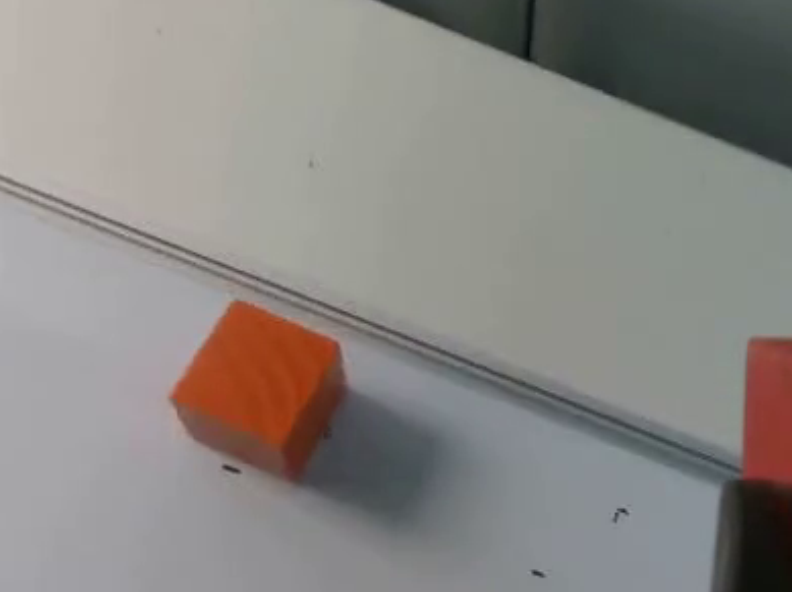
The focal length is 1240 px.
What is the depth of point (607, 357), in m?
0.579
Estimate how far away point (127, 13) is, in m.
0.637
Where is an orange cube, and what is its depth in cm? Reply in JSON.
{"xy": [261, 391], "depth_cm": 49.4}
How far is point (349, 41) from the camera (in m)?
0.643
